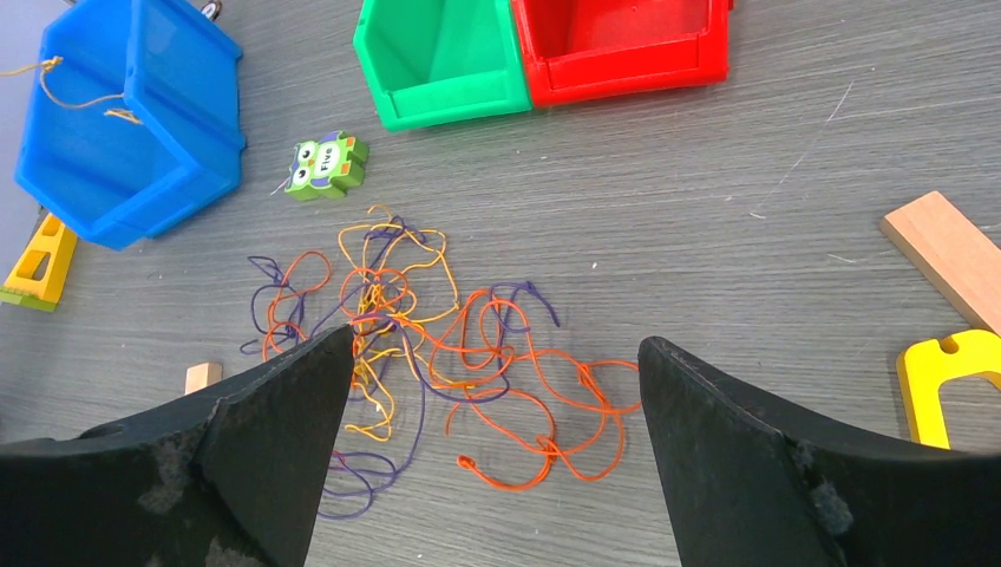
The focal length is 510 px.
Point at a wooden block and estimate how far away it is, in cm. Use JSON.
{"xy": [936, 236], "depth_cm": 23.7}
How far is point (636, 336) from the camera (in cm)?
29.3
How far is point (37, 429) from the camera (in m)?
0.502
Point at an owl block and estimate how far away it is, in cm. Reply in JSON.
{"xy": [328, 164], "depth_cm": 42.0}
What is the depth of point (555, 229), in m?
0.336
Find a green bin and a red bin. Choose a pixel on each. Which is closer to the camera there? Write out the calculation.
Green bin: at (436, 46), depth ≈ 43.1 cm
Red bin: at (672, 53), depth ≈ 29.5 cm
Comparison: 29.5 < 43.1
Closer to the camera: red bin
